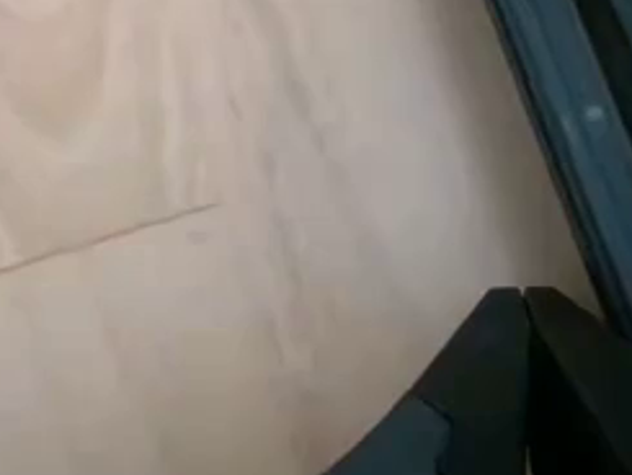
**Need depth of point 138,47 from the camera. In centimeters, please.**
11.9 cm.

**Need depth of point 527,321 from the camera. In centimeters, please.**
9.3 cm.

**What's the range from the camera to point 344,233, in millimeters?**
114 mm.

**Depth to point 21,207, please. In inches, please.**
4.6 in.

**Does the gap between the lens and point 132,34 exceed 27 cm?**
No.

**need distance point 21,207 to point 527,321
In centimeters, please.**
6.7 cm.

